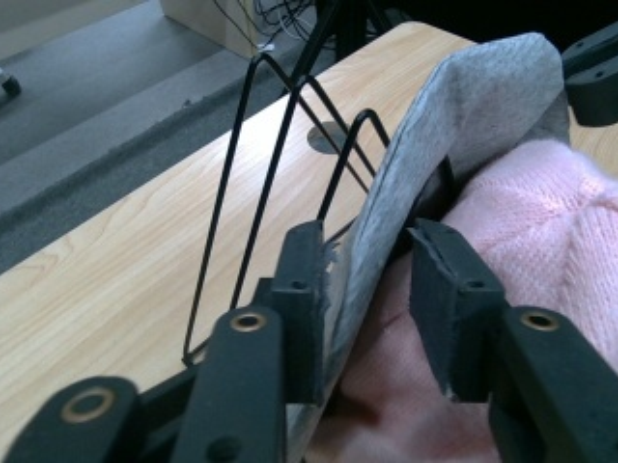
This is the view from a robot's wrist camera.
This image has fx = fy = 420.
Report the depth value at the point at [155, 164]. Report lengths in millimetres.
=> 1246 mm.
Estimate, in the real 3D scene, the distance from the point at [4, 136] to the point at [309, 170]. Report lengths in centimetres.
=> 138.9 cm.
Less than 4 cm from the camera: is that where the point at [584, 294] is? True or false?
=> False.
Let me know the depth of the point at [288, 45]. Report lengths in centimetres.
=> 163.4 cm.
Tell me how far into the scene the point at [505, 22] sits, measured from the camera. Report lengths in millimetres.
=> 1214 mm.
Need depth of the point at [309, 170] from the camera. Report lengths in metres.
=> 0.383 m.
